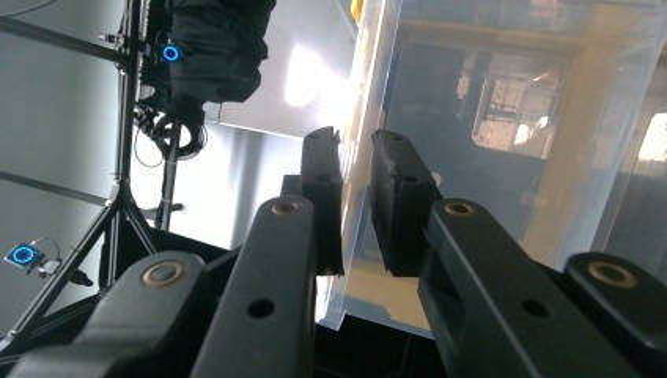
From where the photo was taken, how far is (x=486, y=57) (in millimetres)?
144

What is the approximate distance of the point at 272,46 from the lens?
2.001m

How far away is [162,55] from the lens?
155.2cm

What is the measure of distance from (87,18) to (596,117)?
7.525 feet

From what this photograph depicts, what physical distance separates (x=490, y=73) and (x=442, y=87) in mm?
20

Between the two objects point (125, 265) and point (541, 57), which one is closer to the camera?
point (541, 57)

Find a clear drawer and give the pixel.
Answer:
(510,156)

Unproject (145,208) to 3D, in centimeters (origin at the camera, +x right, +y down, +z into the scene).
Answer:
(-95.6, 10.1, 173.1)

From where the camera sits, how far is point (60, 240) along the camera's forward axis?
1920 mm

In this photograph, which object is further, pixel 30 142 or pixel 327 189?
pixel 30 142

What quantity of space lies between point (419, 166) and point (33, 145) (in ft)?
8.274

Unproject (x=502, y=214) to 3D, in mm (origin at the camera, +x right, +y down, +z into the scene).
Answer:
(77, 12, 154)

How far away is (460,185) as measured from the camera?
6.15 inches

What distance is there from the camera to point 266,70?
2.011m

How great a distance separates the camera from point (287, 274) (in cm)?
6.0

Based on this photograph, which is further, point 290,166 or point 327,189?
point 290,166

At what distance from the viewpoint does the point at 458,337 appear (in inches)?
2.80

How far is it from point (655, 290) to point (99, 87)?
2352 millimetres
